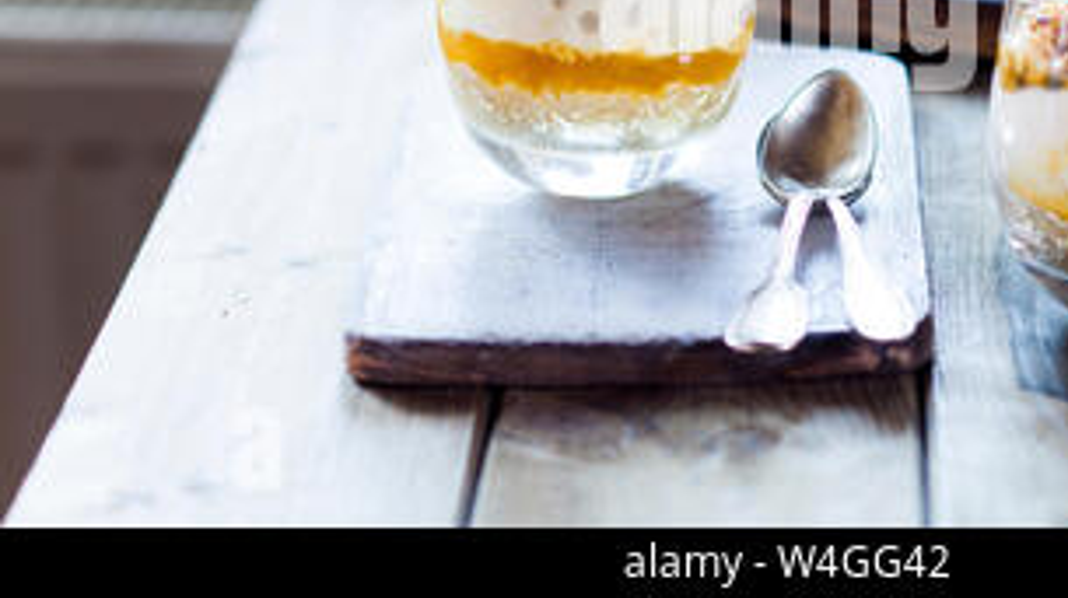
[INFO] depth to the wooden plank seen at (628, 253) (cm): 85.3
